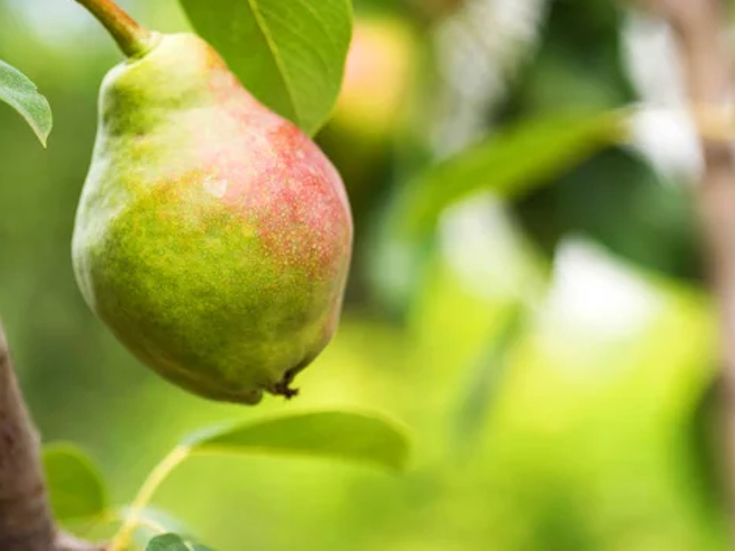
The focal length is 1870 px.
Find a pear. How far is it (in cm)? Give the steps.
Position in the image: (208, 228)
Opposite edges: (152, 50), (261, 397)
Size in pixels = √((261 - 152)² + (397 - 50)²) = 364 px
Real size ≈ 7.8 cm
Depth = focal length · real size / size in pixels = 1870 · 7.8 / 364 = 40.1 cm
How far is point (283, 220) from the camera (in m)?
0.397
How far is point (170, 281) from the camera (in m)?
0.395
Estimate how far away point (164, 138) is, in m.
0.411
